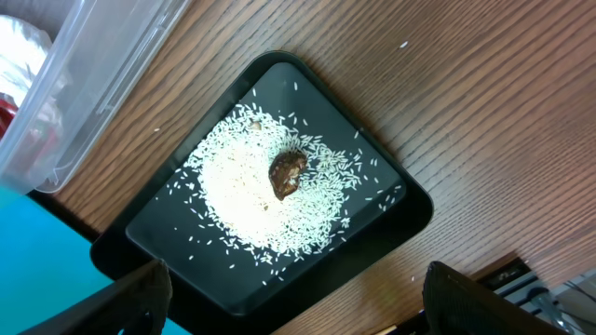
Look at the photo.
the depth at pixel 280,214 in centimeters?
Approximately 29.5 cm

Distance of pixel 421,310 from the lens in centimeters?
Approximately 31.9 cm

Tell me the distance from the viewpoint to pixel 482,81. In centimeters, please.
Approximately 24.1 cm

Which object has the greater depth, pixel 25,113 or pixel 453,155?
Pixel 453,155

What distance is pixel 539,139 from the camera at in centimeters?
Approximately 25.6 cm

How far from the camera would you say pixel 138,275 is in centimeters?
Approximately 7.9 cm

